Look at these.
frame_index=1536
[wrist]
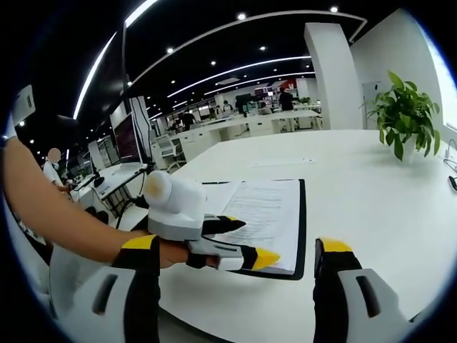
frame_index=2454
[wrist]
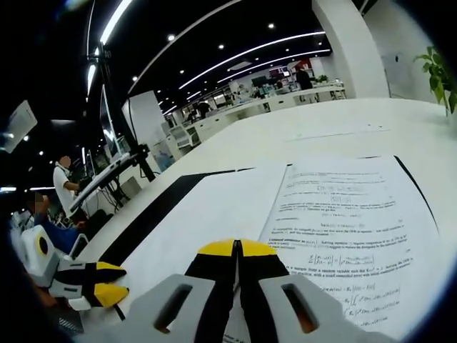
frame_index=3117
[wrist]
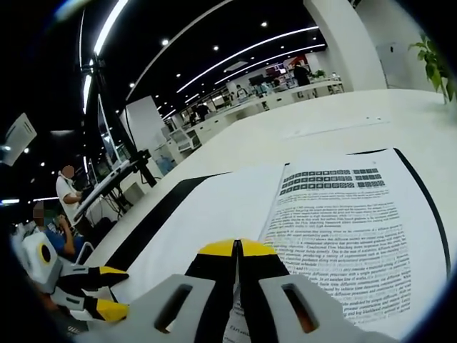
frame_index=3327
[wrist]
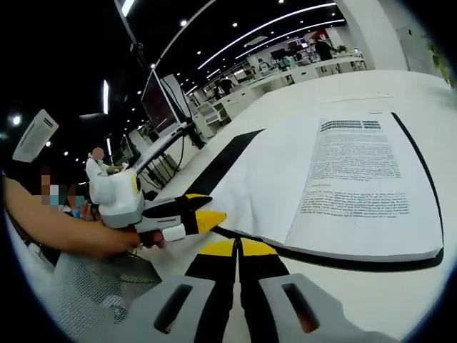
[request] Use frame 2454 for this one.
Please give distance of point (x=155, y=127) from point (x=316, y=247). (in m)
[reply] 4.89 m.
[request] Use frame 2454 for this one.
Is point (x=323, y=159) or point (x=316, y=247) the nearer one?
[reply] Point (x=316, y=247).
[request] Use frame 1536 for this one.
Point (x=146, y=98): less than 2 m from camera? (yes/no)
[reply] No.
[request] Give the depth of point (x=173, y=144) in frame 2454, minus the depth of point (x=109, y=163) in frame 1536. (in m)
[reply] -0.87 m.
